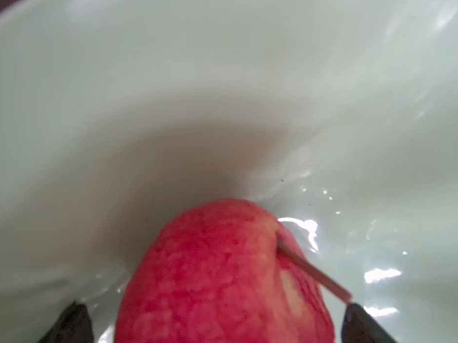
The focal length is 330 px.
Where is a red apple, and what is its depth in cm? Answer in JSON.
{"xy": [226, 331], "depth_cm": 6.2}
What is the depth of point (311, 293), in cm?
7.5
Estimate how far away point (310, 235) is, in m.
0.112
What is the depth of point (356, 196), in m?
0.107
